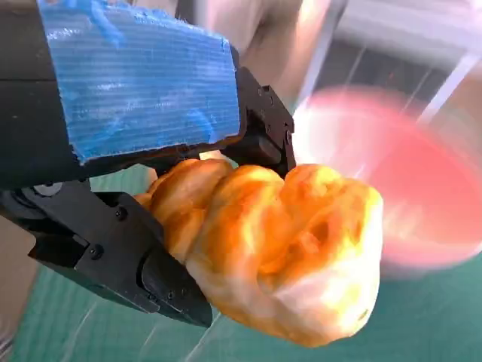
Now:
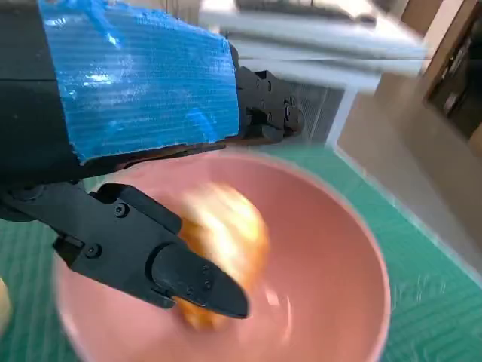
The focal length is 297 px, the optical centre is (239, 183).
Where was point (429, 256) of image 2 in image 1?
out of view
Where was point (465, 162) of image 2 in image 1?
out of view
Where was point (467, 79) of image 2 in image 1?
out of view
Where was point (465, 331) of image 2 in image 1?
out of view
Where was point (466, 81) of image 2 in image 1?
out of view
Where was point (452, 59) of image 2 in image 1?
out of view
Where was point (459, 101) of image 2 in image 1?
out of view
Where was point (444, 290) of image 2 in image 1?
out of view
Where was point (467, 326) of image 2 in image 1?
out of view
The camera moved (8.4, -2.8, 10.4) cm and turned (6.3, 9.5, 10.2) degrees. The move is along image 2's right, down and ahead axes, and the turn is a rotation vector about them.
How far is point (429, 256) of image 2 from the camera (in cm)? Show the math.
Match in image 1: out of view, so can't triangulate
Estimated depth ~ 31.6 cm
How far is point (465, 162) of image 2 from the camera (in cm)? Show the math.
Match in image 1: out of view, so can't triangulate
Estimated depth ~ 194.8 cm
